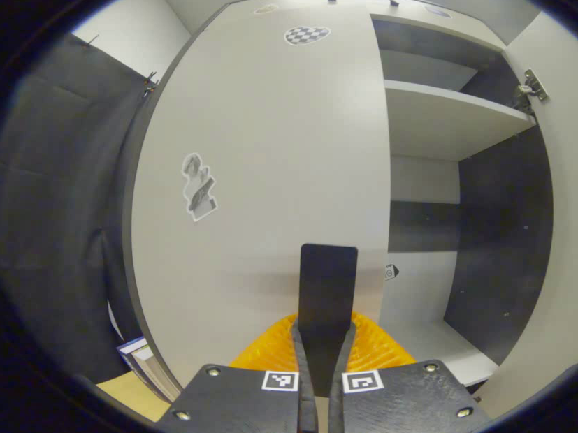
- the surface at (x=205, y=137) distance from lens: 183 millimetres.
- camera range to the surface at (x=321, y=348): 110 millimetres.
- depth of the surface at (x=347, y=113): 155 millimetres.
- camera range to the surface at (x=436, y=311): 417 millimetres.
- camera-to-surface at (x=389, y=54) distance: 265 millimetres.
